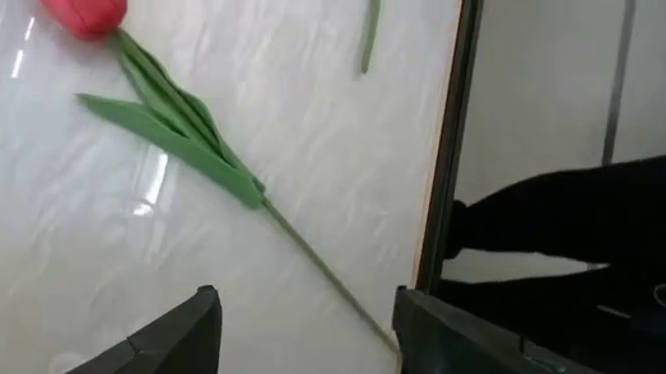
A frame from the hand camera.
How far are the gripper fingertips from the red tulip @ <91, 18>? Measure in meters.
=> 0.162 meters
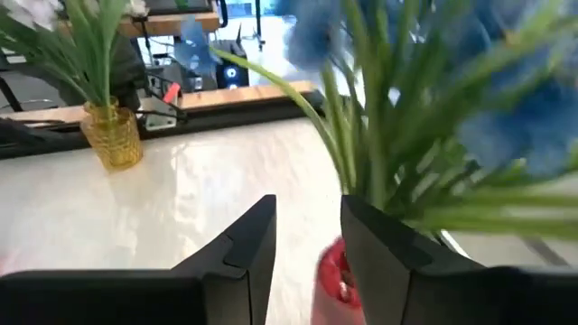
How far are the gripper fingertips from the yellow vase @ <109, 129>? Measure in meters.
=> 0.419 meters
